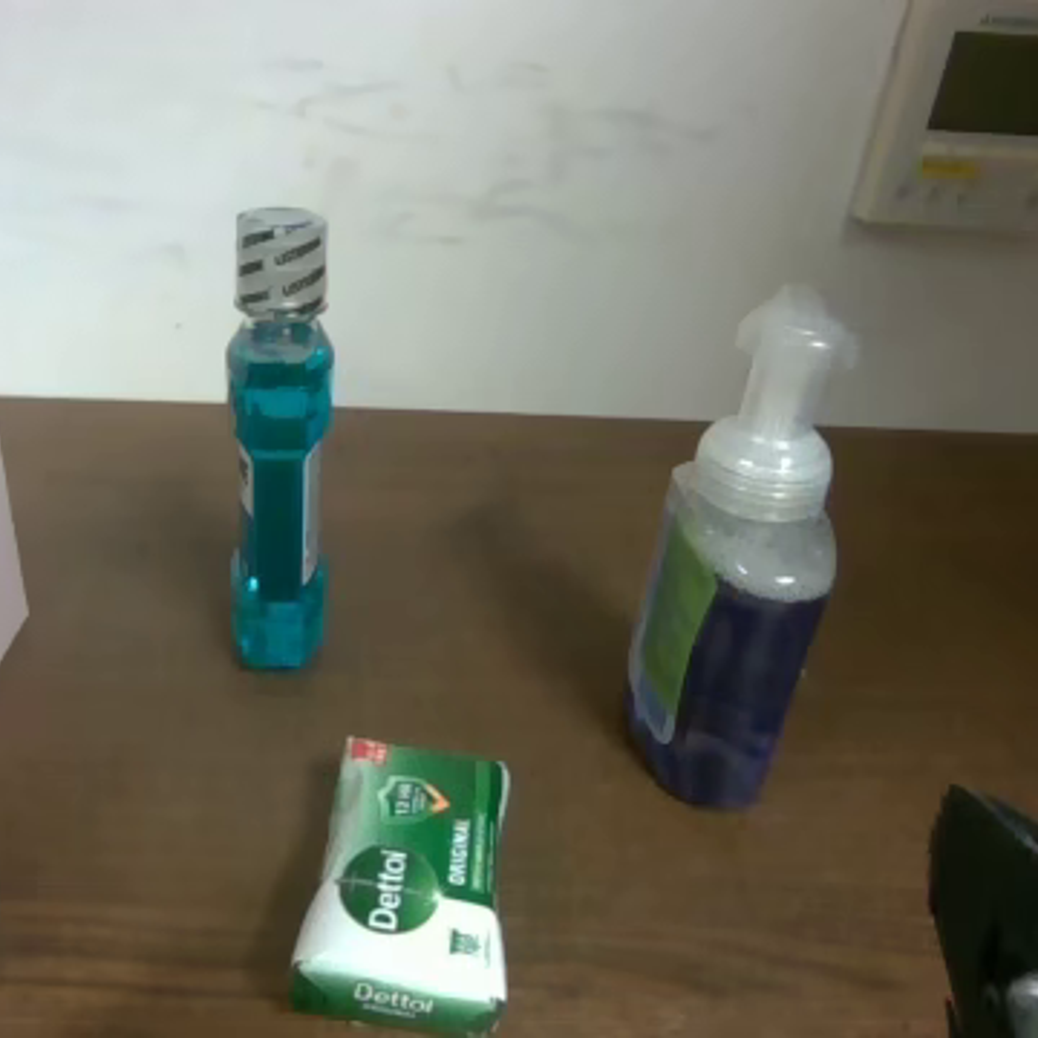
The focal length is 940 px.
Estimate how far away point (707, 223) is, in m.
0.58
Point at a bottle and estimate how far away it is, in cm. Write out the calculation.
Pixel: (745, 566)
Opposite edges: (688, 799), (810, 292)
Apparent size = sqrt((810 - 688)**2 + (799 - 292)**2) = 521 px
Physical size ~ 17.9 cm
Depth = focal length * physical size / apparent size = 940 * 17.9 / 521 = 32.3 cm
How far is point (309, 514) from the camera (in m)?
0.35
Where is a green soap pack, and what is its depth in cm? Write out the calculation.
Pixel: (399, 952)
Opposite edges: (325, 874), (493, 902)
Apparent size = sqrt((493 - 325)**2 + (902 - 874)**2) = 170 px
Physical size ~ 4.7 cm
Depth = focal length * physical size / apparent size = 940 * 4.7 / 170 = 26.0 cm
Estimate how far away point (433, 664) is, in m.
0.40
